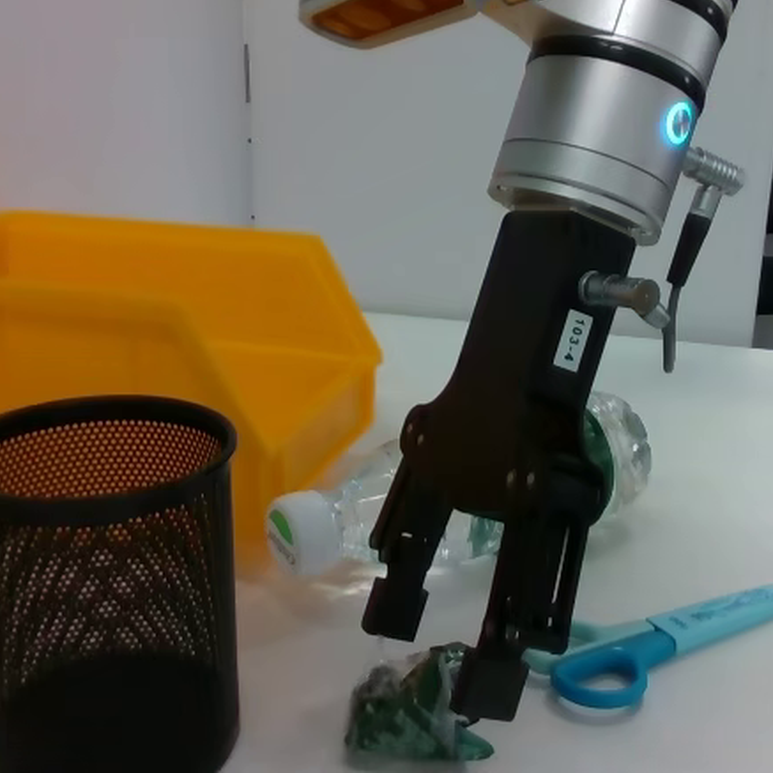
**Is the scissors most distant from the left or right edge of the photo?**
left

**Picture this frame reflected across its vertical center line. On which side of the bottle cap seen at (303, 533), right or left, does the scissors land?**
left

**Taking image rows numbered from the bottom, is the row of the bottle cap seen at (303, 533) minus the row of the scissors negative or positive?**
positive

